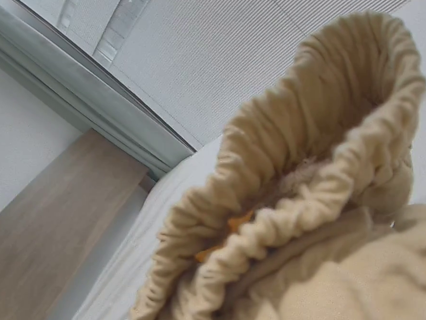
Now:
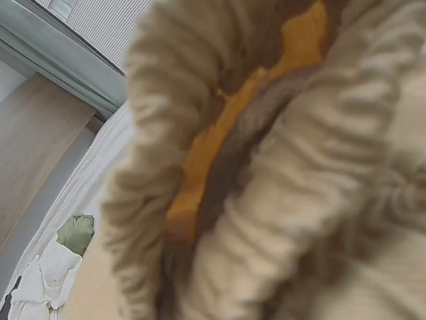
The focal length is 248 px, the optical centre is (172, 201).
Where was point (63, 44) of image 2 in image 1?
[119, 104]
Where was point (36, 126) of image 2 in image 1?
[90, 184]
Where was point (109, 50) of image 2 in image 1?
[164, 112]
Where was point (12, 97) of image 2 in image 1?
[67, 153]
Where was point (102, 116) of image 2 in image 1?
[154, 175]
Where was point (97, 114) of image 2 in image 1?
[149, 173]
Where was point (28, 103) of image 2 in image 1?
[83, 160]
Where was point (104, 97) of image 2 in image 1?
[156, 157]
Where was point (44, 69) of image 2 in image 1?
[98, 126]
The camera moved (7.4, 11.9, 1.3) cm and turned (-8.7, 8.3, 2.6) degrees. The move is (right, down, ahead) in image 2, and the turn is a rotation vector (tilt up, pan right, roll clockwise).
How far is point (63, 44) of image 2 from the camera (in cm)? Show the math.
Same point in image 1: (119, 104)
Lens distortion: too large to triangulate
Depth ≈ 93.9 cm
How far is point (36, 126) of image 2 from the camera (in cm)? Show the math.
Same point in image 1: (90, 184)
Lens distortion: too large to triangulate
Depth ≈ 101.7 cm
